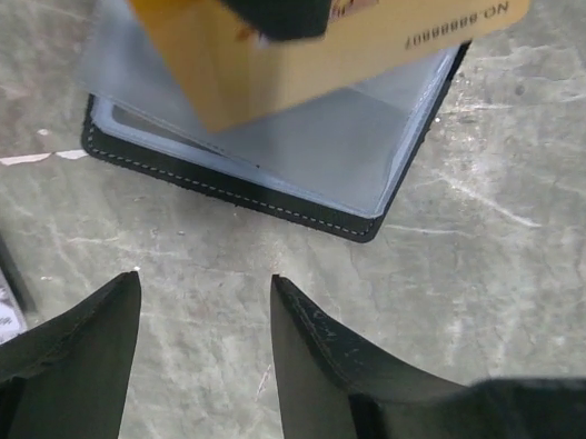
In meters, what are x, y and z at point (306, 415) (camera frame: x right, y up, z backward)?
(0.002, -0.035, -0.087)

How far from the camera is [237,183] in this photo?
16.2cm

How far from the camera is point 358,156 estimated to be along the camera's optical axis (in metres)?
0.152

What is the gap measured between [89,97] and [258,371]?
0.408 ft

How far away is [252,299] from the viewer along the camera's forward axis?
182 millimetres

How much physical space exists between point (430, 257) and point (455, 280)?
0.013 metres

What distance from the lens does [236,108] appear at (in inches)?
5.06

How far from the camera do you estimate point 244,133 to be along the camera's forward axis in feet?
0.483

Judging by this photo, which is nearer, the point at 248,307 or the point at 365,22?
the point at 365,22

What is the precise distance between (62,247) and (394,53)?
132 mm

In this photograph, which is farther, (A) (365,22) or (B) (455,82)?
(B) (455,82)

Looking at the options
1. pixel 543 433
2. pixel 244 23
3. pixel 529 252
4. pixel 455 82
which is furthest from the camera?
pixel 529 252

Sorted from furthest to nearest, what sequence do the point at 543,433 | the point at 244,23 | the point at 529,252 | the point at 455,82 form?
1. the point at 529,252
2. the point at 455,82
3. the point at 244,23
4. the point at 543,433

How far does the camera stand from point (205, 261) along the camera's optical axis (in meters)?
0.176

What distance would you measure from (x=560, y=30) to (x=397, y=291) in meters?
0.095

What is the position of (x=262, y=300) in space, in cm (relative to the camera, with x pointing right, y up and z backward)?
(-1.2, -3.1, -18.3)

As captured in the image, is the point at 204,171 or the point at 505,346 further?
the point at 505,346

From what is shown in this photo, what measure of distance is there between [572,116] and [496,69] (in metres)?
0.028

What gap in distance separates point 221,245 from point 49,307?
78mm

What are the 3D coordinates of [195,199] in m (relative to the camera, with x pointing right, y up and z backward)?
(-0.035, 0.007, -0.166)

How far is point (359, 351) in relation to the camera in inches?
3.52

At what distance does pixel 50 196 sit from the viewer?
0.164 metres

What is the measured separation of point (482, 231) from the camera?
0.568ft
